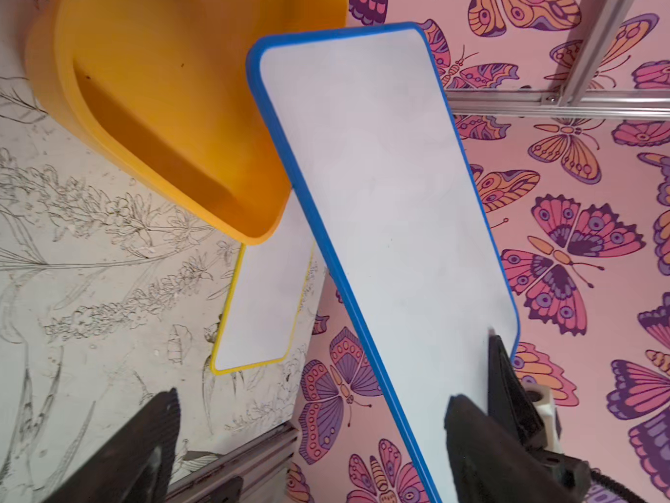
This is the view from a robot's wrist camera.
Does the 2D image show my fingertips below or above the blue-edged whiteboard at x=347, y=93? Below.
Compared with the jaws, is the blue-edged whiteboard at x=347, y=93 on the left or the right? Right.
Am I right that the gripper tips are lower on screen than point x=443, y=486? No.
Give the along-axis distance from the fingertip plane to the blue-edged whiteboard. About 15.3 centimeters.
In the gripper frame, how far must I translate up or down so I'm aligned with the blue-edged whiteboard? Up: 6.5 centimeters.
